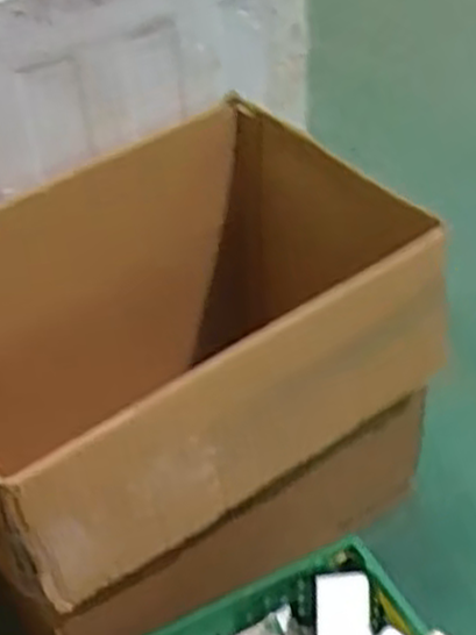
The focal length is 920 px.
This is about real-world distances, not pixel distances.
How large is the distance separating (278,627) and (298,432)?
272 millimetres

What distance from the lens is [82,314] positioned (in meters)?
1.313

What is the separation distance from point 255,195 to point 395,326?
1.177 ft

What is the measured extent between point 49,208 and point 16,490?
468mm

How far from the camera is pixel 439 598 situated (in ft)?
4.294

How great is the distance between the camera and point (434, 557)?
133.9cm

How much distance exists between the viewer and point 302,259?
49.17 inches

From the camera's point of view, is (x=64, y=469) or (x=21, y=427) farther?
(x=21, y=427)

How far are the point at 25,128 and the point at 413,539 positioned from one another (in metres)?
0.802

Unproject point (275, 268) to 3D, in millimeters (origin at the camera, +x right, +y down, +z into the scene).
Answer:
(51, -68, 1280)

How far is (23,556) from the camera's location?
89.4 centimetres

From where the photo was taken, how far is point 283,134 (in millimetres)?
1238

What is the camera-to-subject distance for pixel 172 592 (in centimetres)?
127.5

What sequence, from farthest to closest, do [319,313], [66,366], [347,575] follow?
[66,366]
[347,575]
[319,313]

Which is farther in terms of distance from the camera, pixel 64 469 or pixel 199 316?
pixel 199 316

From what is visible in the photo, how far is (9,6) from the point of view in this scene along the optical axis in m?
1.091

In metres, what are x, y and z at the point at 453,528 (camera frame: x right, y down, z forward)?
(0.314, 0.309, 1.361)

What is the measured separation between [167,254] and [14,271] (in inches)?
8.62

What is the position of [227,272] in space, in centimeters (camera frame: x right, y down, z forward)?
(-1.6, -6.6, 136.3)

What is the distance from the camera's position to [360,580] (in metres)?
1.084

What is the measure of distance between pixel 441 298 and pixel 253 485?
292 mm

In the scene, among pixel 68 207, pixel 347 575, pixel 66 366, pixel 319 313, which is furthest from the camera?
pixel 66 366

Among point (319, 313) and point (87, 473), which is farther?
point (319, 313)
